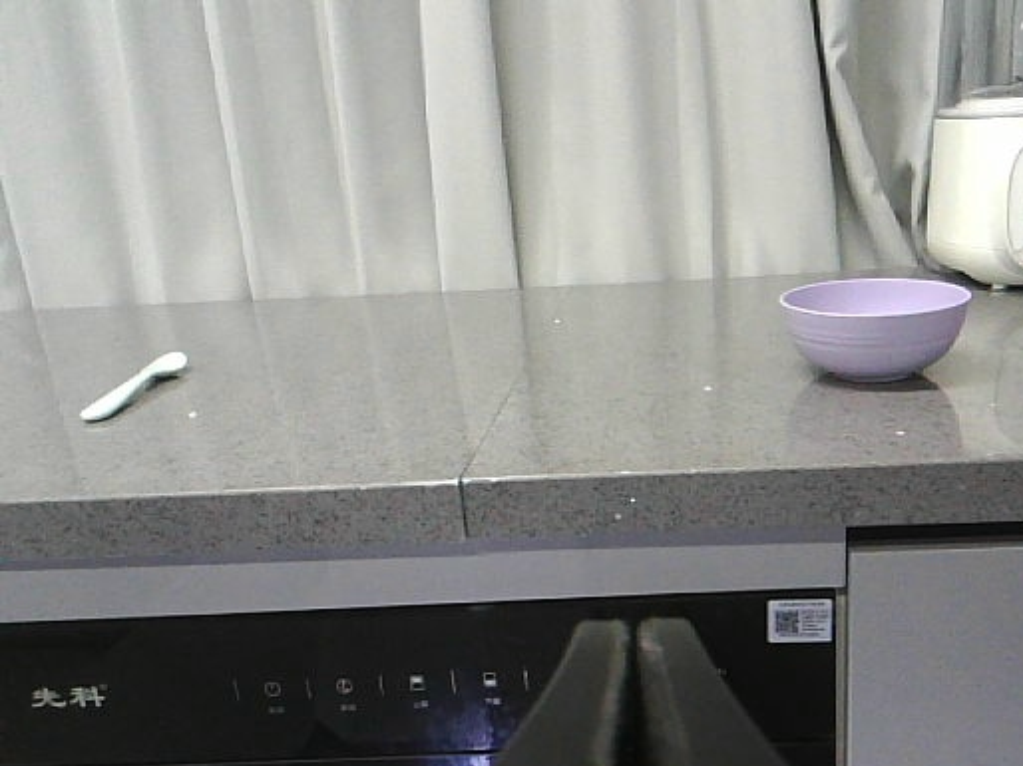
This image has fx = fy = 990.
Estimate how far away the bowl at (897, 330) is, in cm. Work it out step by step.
Physical size ~ 11.5 cm
Opposite edges: (789, 330), (958, 330)
Apparent size = 958 - 789 = 169 px
Depth = focal length * physical size / apparent size = 990 * 11.5 / 169 = 67.4 cm
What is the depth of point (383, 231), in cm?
118.5
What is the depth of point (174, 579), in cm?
62.4
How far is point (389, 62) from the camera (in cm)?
112.6
